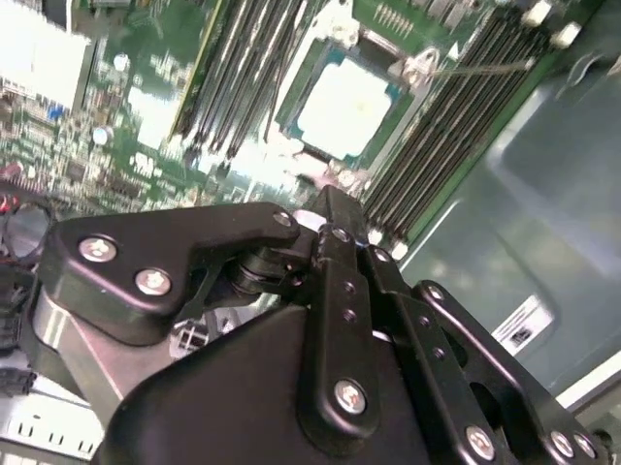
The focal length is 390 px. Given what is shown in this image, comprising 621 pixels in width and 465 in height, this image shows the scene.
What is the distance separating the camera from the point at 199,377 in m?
0.063

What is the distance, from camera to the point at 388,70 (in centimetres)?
21.2

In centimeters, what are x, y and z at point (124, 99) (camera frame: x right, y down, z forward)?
(-10.8, -7.6, 22.3)

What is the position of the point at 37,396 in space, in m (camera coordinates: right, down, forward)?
(-0.166, 0.102, 0.232)

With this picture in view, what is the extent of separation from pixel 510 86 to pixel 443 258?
0.352 ft

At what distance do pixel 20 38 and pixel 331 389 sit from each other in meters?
0.243

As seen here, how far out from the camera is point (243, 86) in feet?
0.714

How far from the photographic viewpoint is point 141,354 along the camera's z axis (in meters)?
0.071

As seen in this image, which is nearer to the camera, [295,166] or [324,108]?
[324,108]

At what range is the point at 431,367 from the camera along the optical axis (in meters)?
0.081

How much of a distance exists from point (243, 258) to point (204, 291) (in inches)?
0.58

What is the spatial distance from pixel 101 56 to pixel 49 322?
0.192 meters

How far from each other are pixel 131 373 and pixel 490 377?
8.8cm

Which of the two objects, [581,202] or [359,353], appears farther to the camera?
[581,202]

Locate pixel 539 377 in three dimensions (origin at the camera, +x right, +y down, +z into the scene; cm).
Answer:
(8.9, 5.7, 14.7)

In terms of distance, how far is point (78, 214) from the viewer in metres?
0.262

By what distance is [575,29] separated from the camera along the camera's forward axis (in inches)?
7.50

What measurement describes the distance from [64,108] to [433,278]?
0.799ft

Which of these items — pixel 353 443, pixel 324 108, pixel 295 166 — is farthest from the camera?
pixel 295 166

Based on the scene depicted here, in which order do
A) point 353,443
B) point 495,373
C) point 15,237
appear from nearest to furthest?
point 353,443 → point 495,373 → point 15,237

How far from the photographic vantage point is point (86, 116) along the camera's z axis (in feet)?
0.748

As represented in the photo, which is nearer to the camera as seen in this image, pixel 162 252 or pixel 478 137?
pixel 162 252

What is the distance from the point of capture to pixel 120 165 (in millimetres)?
244
